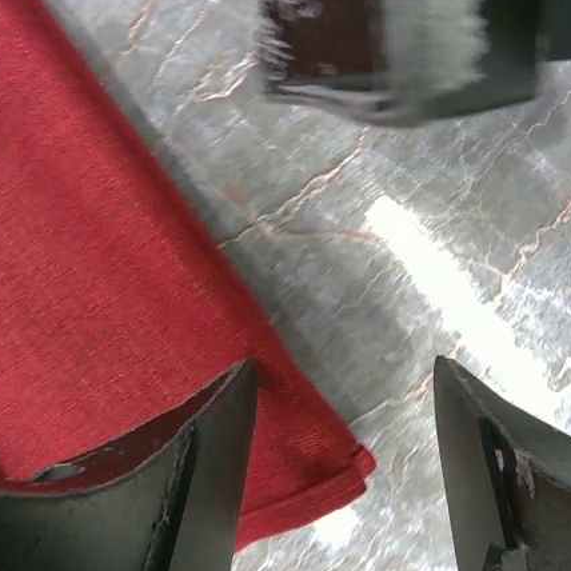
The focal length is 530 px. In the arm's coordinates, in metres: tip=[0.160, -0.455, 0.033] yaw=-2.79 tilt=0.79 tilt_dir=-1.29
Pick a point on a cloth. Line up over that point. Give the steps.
Cloth: at (80, 306)
Where the gripper would land: (340, 359)
Gap right in the image ≈ -0.079 m
Gap up in the image ≈ 0.019 m
Image right, in the arm's axes = (cos(yaw), sin(yaw)) = (cos(-2.79), sin(-2.79)) = (-0.939, -0.344)
Image up, in the arm's axes = (-sin(yaw), cos(yaw)) = (0.344, -0.939)
Move = gap right × image right + gap up × image up = -0.079 × (-0.939, -0.344) + 0.019 × (0.344, -0.939) = (0.081, 0.009) m
Target = tip + move = (0.160, -0.455) + (0.081, 0.009) = (0.241, -0.446) m
Distance to move = √(0.081² + 0.009²) = 0.081 m
Already lined up (within 0.02 m)? 0.081 ≥ 0.02, so no
